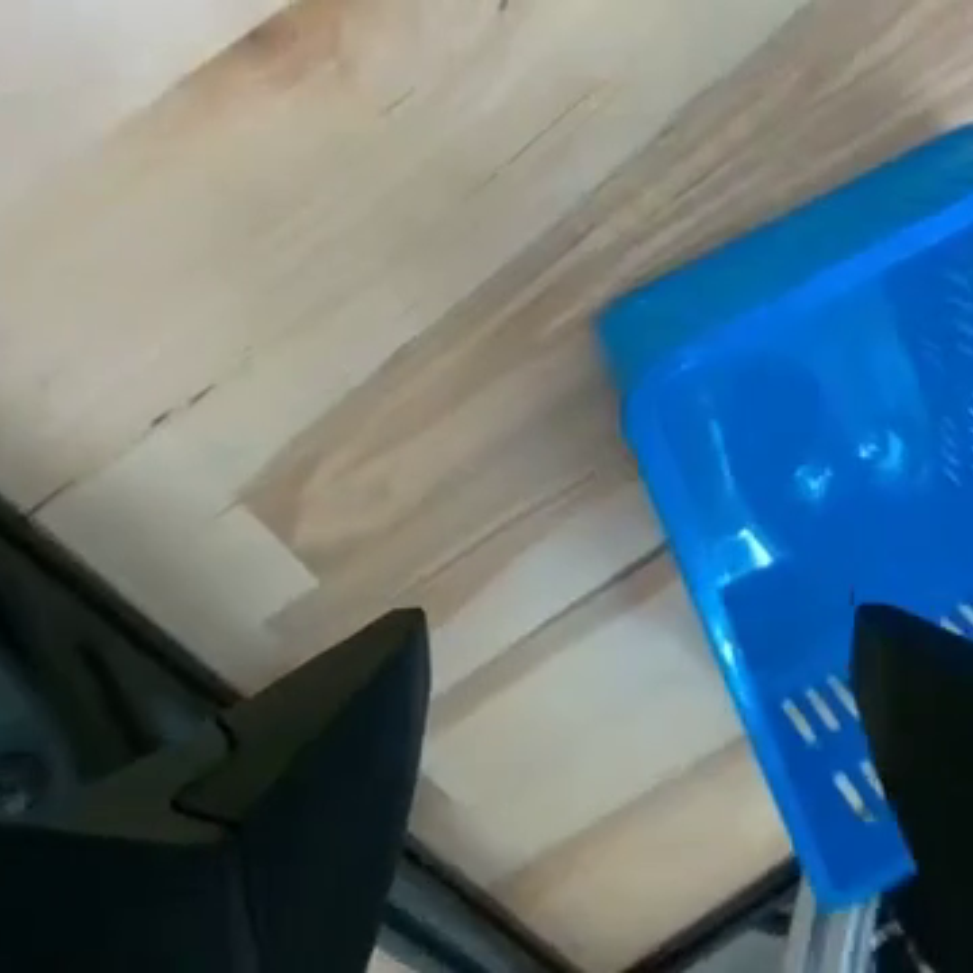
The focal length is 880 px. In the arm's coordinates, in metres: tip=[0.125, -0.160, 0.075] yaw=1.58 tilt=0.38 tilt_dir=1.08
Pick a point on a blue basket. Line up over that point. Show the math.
Blue basket: at (939, 374)
Spot straight below the gripper: (470, 386)
Offset right in the image ≈ 0.119 m
Offset up in the image ≈ -0.012 m
Image right, in the arm's axes = (cos(yaw), sin(yaw)) = (cos(1.58), sin(1.58)) = (-0.009, 1.000)
Image up, in the arm's axes = (-sin(yaw), cos(yaw)) = (-1.000, -0.009)
Move = offset right · image right + offset up · image up = 0.119 · (-0.009, 1.000) + (-0.012) · (-1.000, -0.009) = (0.011, 0.119) m
Target = tip + move = (0.125, -0.160) + (0.011, 0.119) = (0.136, -0.041) m
Length of the move = √(0.011² + 0.119²) = 0.120 m
Lined up before moving (within 0.02 m)? 0.120 ≥ 0.02, so no
